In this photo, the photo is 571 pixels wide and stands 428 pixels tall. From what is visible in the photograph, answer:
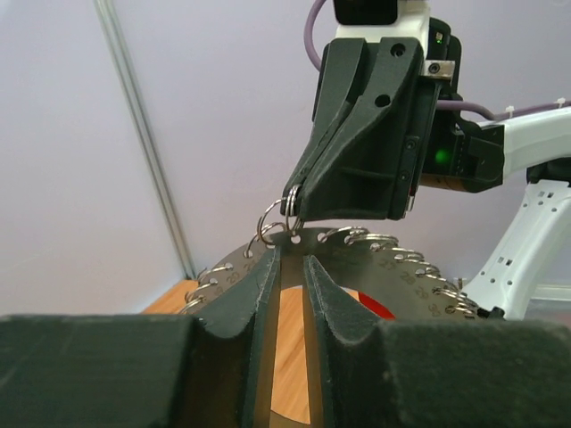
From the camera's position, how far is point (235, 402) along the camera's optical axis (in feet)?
0.197

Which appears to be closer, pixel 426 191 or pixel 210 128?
pixel 426 191

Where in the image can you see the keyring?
[410, 264]

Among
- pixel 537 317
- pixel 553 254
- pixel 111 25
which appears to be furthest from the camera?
pixel 111 25

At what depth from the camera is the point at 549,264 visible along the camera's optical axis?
0.421 meters

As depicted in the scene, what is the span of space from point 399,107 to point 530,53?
0.528 metres

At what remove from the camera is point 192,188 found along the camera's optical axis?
3.089ft

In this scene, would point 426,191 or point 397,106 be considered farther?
point 426,191

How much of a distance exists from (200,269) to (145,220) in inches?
8.70

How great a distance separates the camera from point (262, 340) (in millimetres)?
83

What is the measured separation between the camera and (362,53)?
0.644 feet

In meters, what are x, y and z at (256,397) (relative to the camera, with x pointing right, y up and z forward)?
(-0.007, -0.037, 0.070)

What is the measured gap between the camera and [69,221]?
74.6 centimetres

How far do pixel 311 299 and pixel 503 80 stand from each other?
66.0 centimetres

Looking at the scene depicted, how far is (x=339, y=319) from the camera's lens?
0.256ft

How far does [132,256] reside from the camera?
0.888 metres

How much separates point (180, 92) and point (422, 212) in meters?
0.630

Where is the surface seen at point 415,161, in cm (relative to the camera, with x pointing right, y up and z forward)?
(7.2, 3.2, 20.3)
